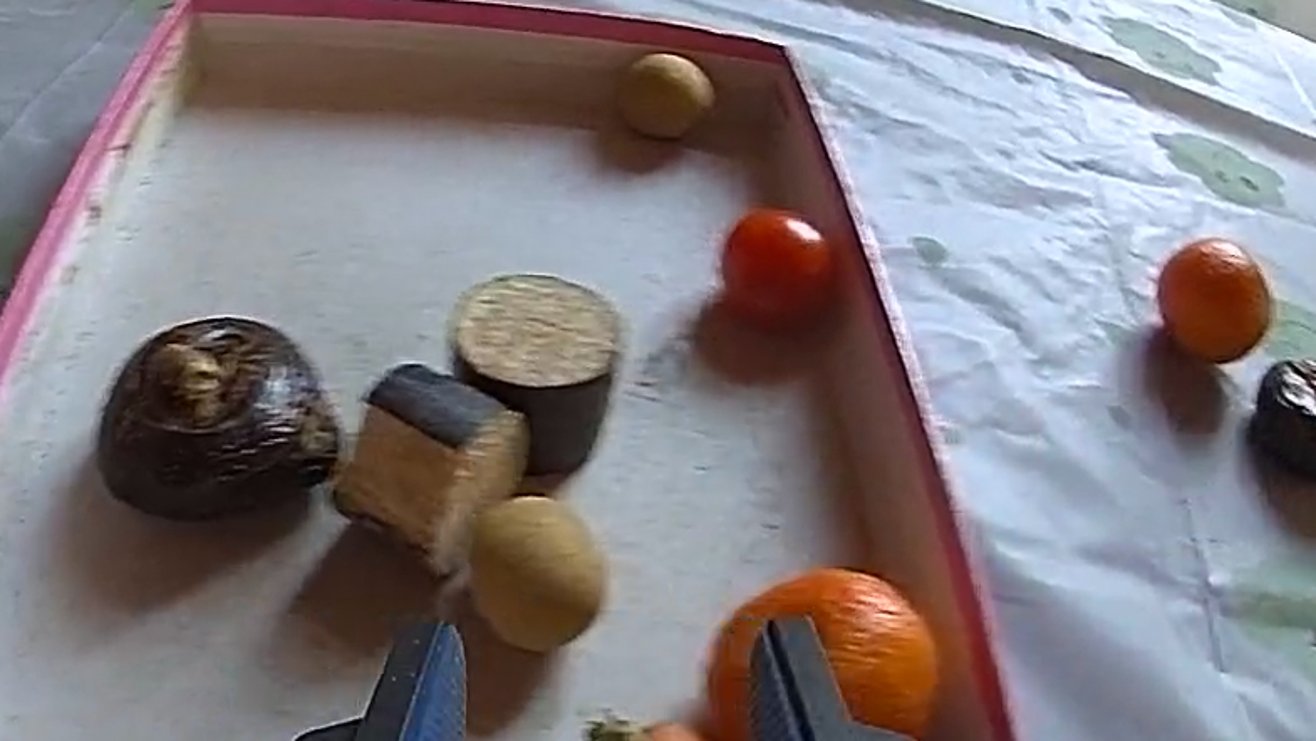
If I poke the right side of the tan round fruit at x=535, y=572, as seen in the image, does it move closer to the tomato at x=777, y=264?
=> no
From the camera's viewpoint, would 'go right of the tan round fruit at x=535, y=572' be a good hint for finding the tomato at x=777, y=264?
=> yes
If the picture were flipped upside down, would the tomato at x=777, y=264 be above the tan round fruit at x=535, y=572?
=> no
